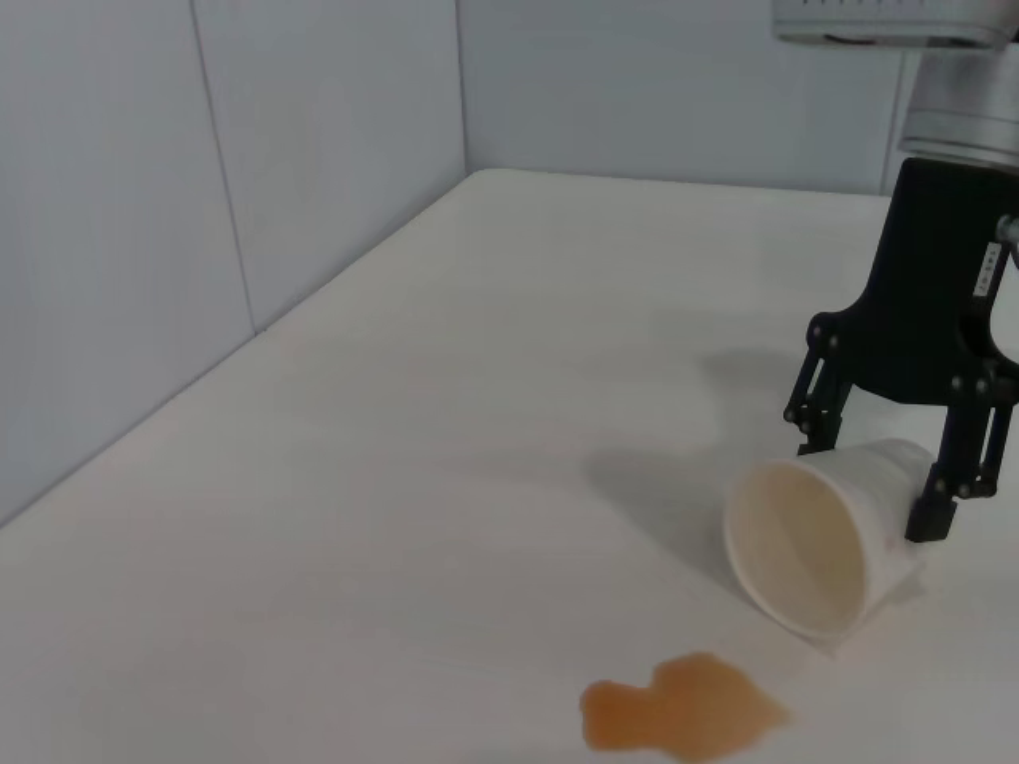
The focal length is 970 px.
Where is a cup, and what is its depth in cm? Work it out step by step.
Position in the image: (814, 541)
Endpoints: (818, 453), (853, 631)
Size in the image = √((853 - 818)² + (631 - 453)²) = 181 px
Real size ≈ 7.4 cm
Distance = focal length × real size / size in the image = 970 × 7.4 / 181 = 39.7 cm
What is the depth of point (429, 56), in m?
0.882
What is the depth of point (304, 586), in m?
0.451
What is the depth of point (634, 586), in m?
0.444
